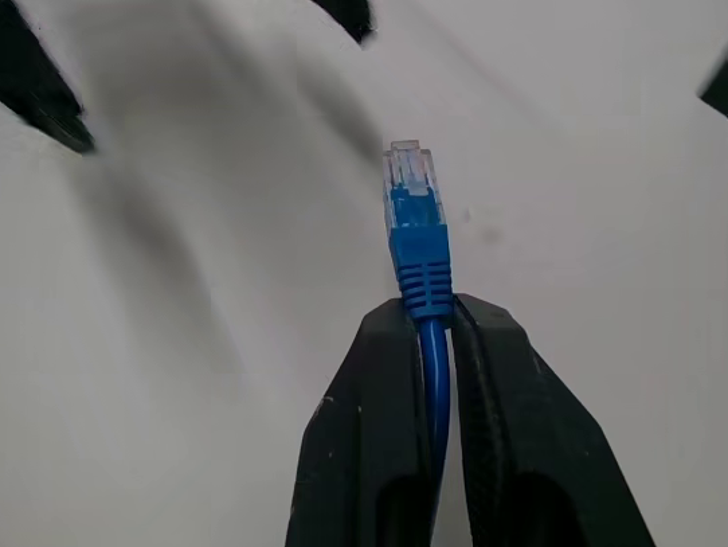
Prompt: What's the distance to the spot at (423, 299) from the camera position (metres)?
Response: approx. 0.093m

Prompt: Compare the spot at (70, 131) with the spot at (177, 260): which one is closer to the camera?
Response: the spot at (70, 131)

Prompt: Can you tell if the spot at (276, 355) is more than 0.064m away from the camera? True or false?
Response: true

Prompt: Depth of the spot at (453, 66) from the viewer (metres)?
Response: approx. 0.224m

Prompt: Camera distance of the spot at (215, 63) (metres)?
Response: approx. 0.212m

